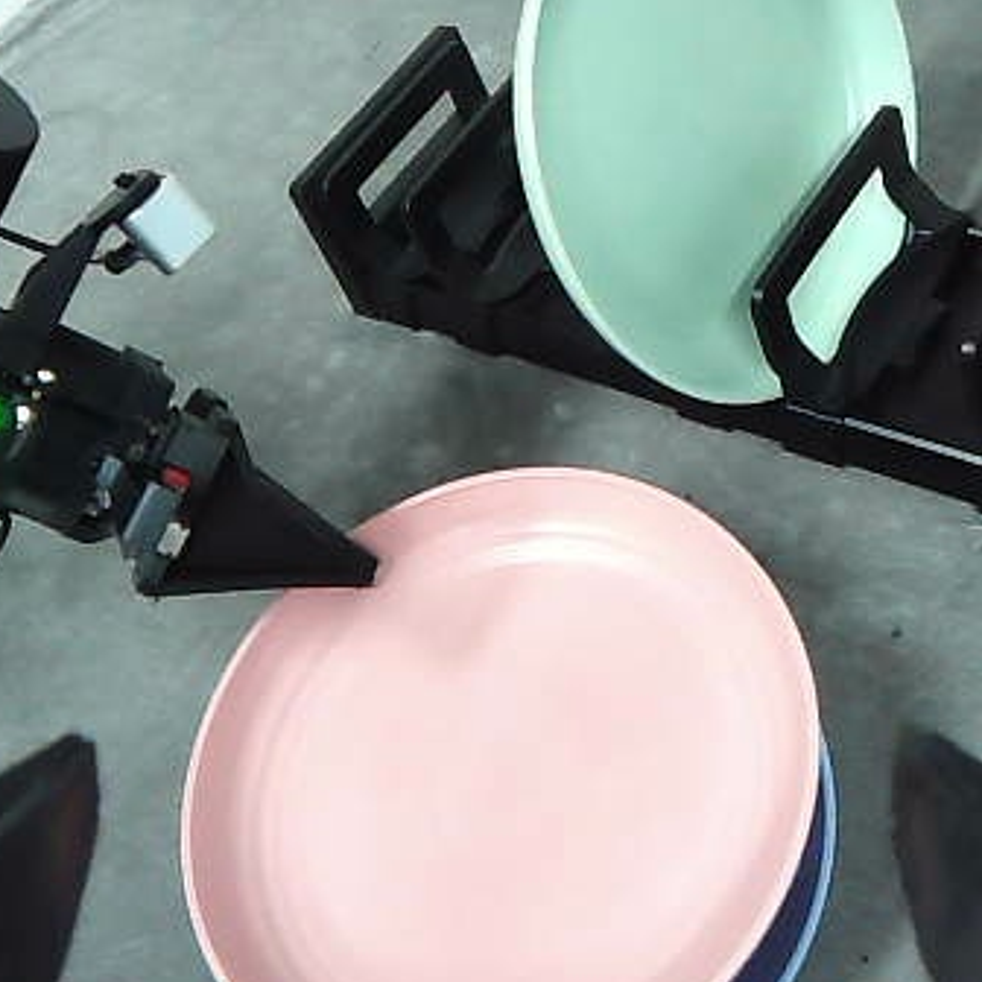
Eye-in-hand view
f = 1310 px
### Give the two-axis move, ignoring depth, that centers the gripper on the green plate near (708, 39).
7.8 centimetres right and 4.1 centimetres up

### Is the fingertip distance to the pink plate near (501, 790) shorter than 60 centimetres? Answer yes or no.
Yes

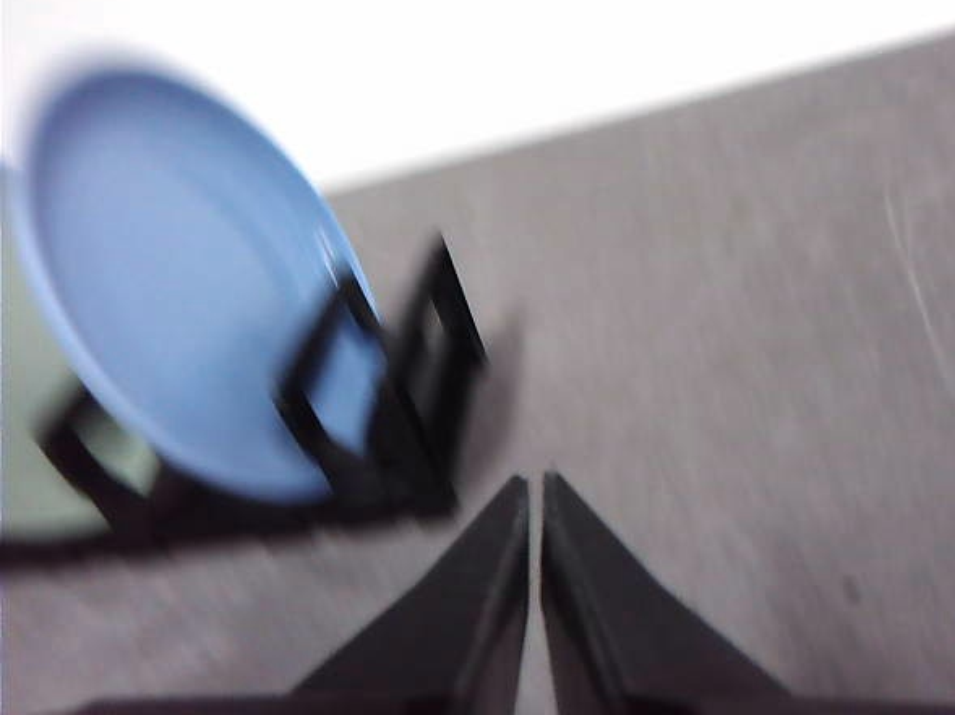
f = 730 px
### Is the fingertip distance to the blue plate near (182, 252) shorter than 40 centimetres? Answer yes or no.
Yes

